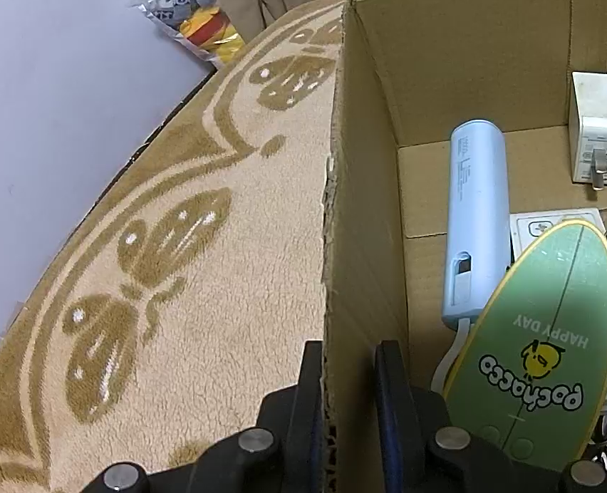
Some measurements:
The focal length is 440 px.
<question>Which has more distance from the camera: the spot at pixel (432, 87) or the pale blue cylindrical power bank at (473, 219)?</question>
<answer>the spot at pixel (432, 87)</answer>
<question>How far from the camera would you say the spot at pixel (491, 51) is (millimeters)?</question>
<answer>about 198 mm</answer>
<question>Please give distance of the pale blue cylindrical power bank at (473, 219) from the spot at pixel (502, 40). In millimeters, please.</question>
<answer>about 97 mm</answer>
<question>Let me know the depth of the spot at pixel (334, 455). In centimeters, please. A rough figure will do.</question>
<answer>about 9 cm</answer>
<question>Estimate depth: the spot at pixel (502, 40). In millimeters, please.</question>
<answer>about 191 mm</answer>
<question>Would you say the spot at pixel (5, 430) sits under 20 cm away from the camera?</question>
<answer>no</answer>
